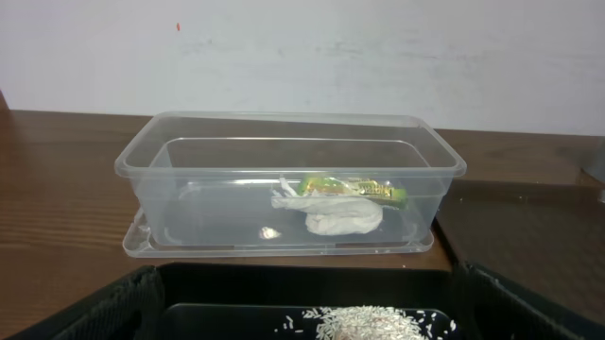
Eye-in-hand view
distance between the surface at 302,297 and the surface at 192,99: 45.1 centimetres
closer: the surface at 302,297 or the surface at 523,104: the surface at 302,297
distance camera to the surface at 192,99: 57.8 centimetres
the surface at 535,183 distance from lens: 46.2 centimetres
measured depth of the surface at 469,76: 57.0 centimetres
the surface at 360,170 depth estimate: 26.6 centimetres
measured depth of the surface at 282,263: 30.4 centimetres
